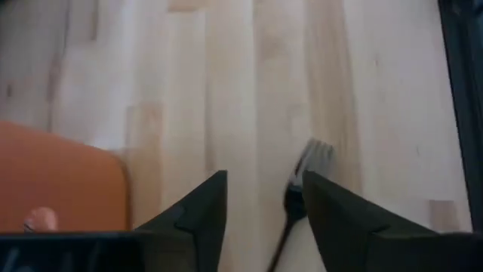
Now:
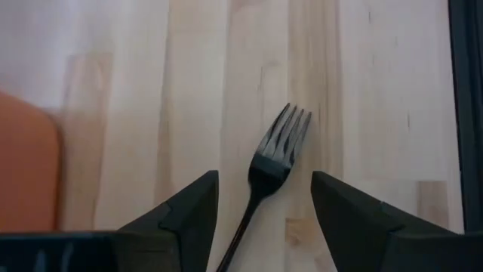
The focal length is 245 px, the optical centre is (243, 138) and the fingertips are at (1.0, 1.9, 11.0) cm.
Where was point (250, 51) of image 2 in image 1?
[275, 95]
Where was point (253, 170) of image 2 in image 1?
[288, 198]
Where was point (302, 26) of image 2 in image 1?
[318, 72]
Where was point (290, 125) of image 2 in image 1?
[315, 156]
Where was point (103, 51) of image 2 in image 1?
[153, 100]
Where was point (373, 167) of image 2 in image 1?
[389, 189]
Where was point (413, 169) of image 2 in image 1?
[425, 190]
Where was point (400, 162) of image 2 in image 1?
[412, 183]
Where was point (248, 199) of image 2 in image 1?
[284, 222]
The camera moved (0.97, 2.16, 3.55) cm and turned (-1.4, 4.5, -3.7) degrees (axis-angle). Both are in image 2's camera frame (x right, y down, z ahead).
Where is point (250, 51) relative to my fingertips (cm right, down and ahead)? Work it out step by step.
Same point in image 1: (275, 95)
Lens distortion: small
Corrected for the turn = (275, 95) rotated by (1.4, -4.5, 3.7) degrees = (259, 91)
Disparity in y = 91 - 51 = 40 px
Pixels from centre = 91 - 138 = -47 px
Depth = (focal length · move down - pixels from centre · move ahead) / disparity = (245 · 2.16 - (-47) · 3.55) / 40 = (529.2 - (-166.85)) / 40 = 696.05 / 40 = 17.4 cm
Right of the camera = (x - centre x) · depth / focal length = (250 - 243) · 17.4 / 245 = 0.5 cm
Down from the camera = (y - centre y) · depth / focal length = (51 - 138) · 17.4 / 245 = -6.2 cm
From the fingertips = (right, down, depth) - fingertips = (0.5, -6.2, 17.4) - (1.0, 1.9, 11.0) = (-0.5, -8.1, 6.4) cm
Between the fingers? no
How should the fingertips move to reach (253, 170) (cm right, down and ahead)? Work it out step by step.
Same point in image 1: (288, 198)
Lens distortion: small
Corrected for the turn = (288, 198) rotated by (1.4, -4.5, 3.7) degrees = (264, 193)
Disparity in y = 193 - 170 = 23 px
Pixels from centre = 193 - 138 = 55 px
Depth = (focal length · move down - pixels from centre · move ahead) / disparity = (245 · 2.16 - 55 · 3.55) / 23 = (529.2 - 195.25) / 23 = 333.95 / 23 = 14.5 cm
Right of the camera = (x - centre x) · depth / focal length = (253 - 243) · 14.5 / 245 = 0.6 cm
Down from the camera = (y - centre y) · depth / focal length = (170 - 138) · 14.5 / 245 = 1.9 cm
From the fingertips = (right, down, depth) - fingertips = (0.6, 1.9, 14.5) - (1.0, 1.9, 11.0) = (-0.4, 0.0, 3.5) cm
Between the fingers? no
